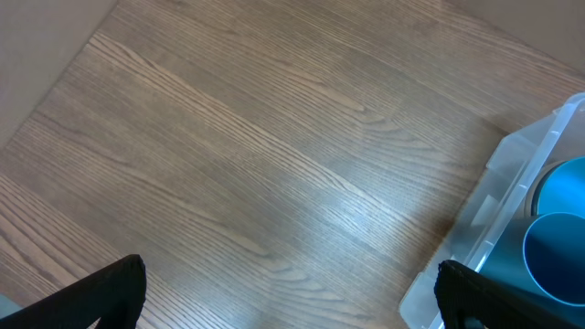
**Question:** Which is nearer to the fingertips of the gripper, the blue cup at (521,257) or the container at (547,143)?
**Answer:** The blue cup.

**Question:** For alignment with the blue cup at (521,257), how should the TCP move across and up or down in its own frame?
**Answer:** Right by 9.2 inches, then down by 5.7 inches.

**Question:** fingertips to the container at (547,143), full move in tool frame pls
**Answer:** Right by 12.1 inches, then down by 2.4 inches, then forward by 10.4 inches.

